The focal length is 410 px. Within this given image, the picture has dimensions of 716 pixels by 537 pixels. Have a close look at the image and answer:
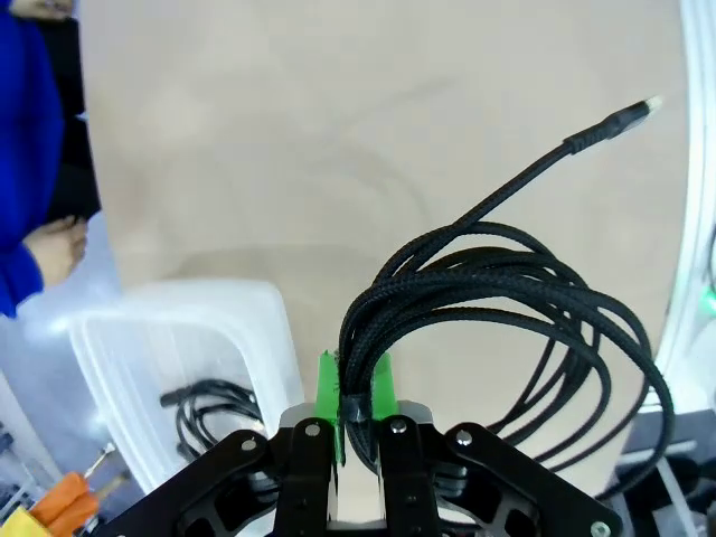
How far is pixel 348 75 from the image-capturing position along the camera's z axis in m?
0.302

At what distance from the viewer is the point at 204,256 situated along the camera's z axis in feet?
1.285

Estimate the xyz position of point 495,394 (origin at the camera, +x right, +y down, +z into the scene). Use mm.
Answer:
(143, 122, 392)

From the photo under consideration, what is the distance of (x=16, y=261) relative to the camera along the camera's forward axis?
0.418 metres

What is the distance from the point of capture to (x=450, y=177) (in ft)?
1.050

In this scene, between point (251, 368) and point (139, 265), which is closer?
point (251, 368)

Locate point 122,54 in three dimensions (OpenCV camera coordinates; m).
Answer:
(-0.239, -0.227, 0.320)

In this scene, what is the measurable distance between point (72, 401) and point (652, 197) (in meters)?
2.864

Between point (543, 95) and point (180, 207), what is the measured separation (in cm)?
34.7

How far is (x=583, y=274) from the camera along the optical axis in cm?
32.8

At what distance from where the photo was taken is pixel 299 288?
38.4 centimetres

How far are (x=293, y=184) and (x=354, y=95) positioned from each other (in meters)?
0.093

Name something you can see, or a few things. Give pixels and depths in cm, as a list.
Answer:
- bin [169,337]: 42.5 cm

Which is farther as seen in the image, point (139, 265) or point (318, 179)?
point (139, 265)

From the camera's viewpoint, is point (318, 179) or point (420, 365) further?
point (420, 365)

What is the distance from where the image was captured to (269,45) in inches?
11.85

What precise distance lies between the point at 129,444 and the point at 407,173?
411 millimetres

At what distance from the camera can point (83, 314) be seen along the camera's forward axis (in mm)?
304
